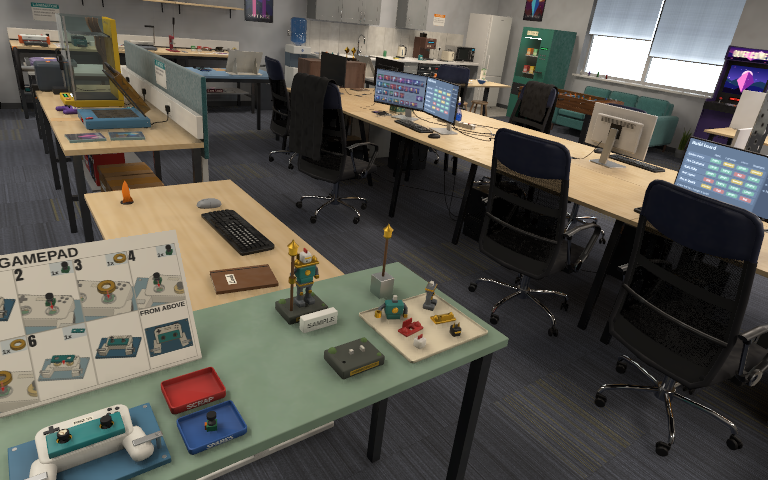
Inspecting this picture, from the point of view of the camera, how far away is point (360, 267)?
11.489ft

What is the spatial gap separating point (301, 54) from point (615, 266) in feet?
21.509

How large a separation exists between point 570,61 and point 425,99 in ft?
21.494

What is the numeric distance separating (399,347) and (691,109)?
8836 mm

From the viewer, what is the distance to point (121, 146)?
261.5cm

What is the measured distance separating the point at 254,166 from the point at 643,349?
168.75 inches

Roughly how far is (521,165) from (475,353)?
5.172 ft

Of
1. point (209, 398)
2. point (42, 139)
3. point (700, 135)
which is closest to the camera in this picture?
point (209, 398)

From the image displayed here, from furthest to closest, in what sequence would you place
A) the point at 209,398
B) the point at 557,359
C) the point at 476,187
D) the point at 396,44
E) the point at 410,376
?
the point at 396,44
the point at 476,187
the point at 557,359
the point at 410,376
the point at 209,398

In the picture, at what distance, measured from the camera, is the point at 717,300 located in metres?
1.902

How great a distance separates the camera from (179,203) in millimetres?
2352

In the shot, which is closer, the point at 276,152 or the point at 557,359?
the point at 557,359

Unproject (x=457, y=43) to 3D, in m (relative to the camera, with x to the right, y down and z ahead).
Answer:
(1.563, -4.178, 10.614)

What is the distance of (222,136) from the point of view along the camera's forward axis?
6423mm

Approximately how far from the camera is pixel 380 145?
20.324 feet

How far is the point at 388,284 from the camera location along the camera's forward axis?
57.87 inches

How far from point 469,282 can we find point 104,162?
2.734 m

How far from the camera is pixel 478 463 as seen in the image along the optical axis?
2037 mm

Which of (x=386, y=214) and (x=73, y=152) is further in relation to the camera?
(x=386, y=214)

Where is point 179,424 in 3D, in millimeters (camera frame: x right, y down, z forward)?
(-389, 351, 949)

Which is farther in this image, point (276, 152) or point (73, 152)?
point (276, 152)

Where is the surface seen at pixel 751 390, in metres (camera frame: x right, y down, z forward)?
(1.963, 0.804, 2.666)

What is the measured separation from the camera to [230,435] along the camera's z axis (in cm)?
93.9
